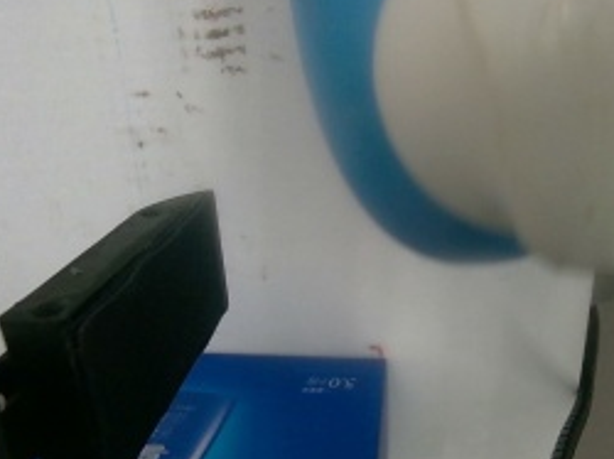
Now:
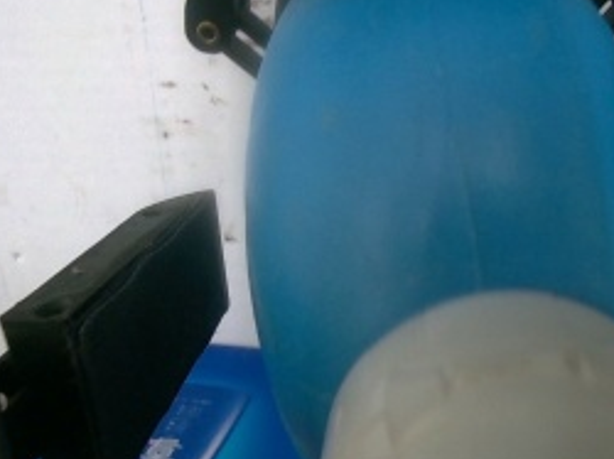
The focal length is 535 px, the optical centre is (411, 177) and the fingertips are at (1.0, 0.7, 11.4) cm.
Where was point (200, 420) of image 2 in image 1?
[185, 426]
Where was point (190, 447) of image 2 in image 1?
[176, 451]
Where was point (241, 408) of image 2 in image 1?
[227, 411]
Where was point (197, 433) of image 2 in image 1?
[183, 437]
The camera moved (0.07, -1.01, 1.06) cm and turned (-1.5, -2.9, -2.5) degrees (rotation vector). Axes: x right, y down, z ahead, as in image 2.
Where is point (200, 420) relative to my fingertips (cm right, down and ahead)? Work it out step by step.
Same point in image 1: (185, 426)
Lens distortion: small
Corrected for the turn = (185, 426) rotated by (1.5, 2.9, 2.5) degrees = (209, 395)
Disparity in y = 395 - 420 = -25 px
Pixels from centre = 395 - 177 = 218 px
Depth = (focal length * move down - pixels from centre * move ahead) / disparity = (535 * (-1.01) - 218 * 1.06) / (-25) = (-540.35 - 231.08) / (-25) = -771.43 / (-25) = 30.9 cm
Right of the camera ~ -12.3 cm
Down from the camera ~ 14.2 cm
Offset = (right, down, depth) - fingertips = (-12.3, 14.2, 30.9) - (1.0, 0.7, 11.4) = (-13.3, 13.5, 19.5) cm
Between the fingers? no
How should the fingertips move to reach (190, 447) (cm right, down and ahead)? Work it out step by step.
Same point in image 1: (176, 451)
Lens distortion: small
Corrected for the turn = (176, 451) rotated by (1.5, 2.9, 2.5) degrees = (199, 419)
Disparity in y = 419 - 447 = -28 px
Pixels from centre = 419 - 177 = 242 px
Depth = (focal length * move down - pixels from centre * move ahead) / disparity = (535 * (-1.01) - 242 * 1.06) / (-28) = (-540.35 - 256.52) / (-28) = -796.87 / (-28) = 28.5 cm
Right of the camera ~ -11.9 cm
Down from the camera ~ 14.6 cm
Offset = (right, down, depth) - fingertips = (-11.9, 14.6, 28.5) - (1.0, 0.7, 11.4) = (-12.9, 13.9, 17.1) cm
Between the fingers? no
